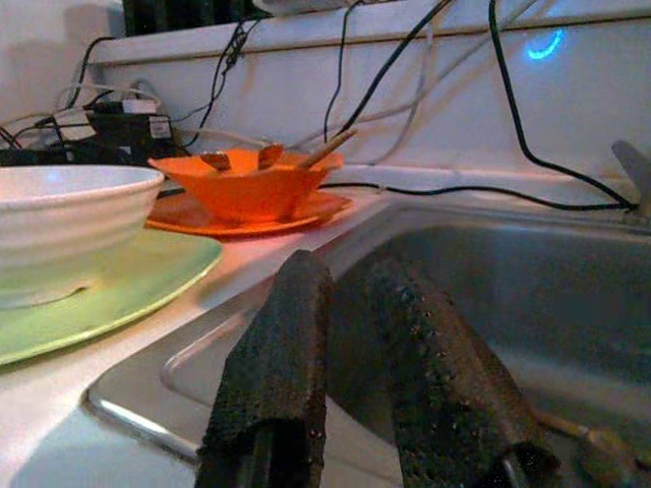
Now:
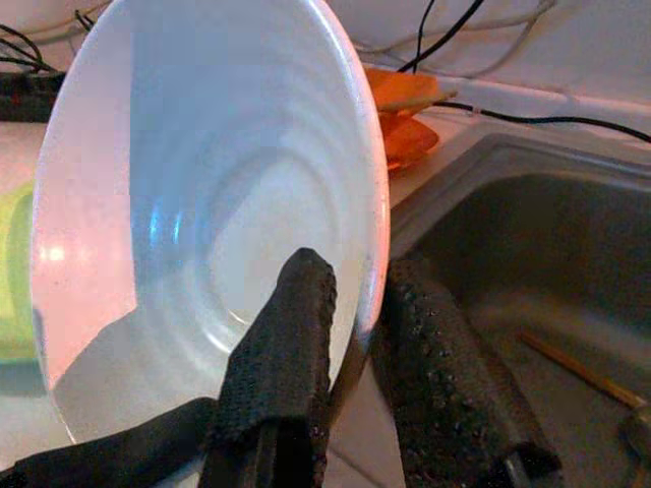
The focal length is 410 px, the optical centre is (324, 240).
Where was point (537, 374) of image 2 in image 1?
hidden
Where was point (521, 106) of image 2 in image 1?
[418, 182]
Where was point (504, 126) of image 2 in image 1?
[407, 198]
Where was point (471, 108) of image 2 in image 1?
[377, 186]
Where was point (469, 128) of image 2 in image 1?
[377, 200]
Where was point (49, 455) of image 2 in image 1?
out of view
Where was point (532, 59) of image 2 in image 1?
[419, 144]
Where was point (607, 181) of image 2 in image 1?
[499, 225]
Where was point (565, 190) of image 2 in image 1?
[467, 237]
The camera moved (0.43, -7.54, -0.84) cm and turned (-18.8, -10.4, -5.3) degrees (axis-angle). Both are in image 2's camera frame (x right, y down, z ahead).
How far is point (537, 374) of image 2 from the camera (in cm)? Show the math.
Same point in image 1: hidden, so can't triangulate
Depth ≈ 41.7 cm
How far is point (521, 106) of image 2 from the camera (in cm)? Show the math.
Same point in image 1: (418, 182)
Lens distortion: small
With the camera's turn undone = (418, 182) rotated by (18.8, 10.4, 5.3) degrees = (530, 38)
Disparity in y = 38 - 106 = -68 px
Pixels from centre = 38 - 240 = -202 px
Depth = (focal length * move down - pixels from centre * move ahead) / disparity = (410 * (-7.54) - (-202) * (-0.84)) / (-68) = (-3091.4 - 169.68) / (-68) = -3261.08 / (-68) = 48.0 cm
